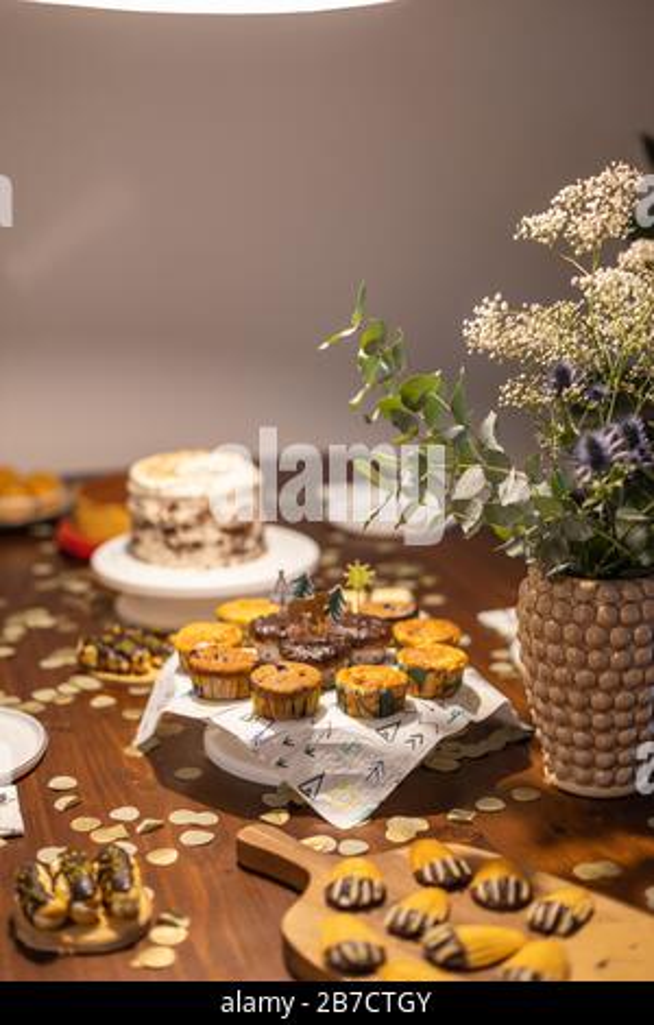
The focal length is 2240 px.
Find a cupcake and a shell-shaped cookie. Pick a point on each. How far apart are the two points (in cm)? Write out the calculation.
Cupcake: pixel (286, 690), depth: about 219.8 cm
Shell-shaped cookie: pixel (471, 945), depth: about 186.5 cm
Difference across the image: about 24.6 cm
Depth difference = 219.8 - 186.5 = 33.3 cm
Straight-line distance = sqrt(difference across the image^2 + depth difference^2) = sqrt(24.6^2 + 33.3^2) = 41.4 cm
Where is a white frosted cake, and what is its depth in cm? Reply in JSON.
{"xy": [195, 509], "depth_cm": 275.6}
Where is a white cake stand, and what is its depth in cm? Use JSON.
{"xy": [197, 585], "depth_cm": 267.3}
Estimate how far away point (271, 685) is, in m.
2.21
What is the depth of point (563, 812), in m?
2.17
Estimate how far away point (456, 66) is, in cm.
355.5
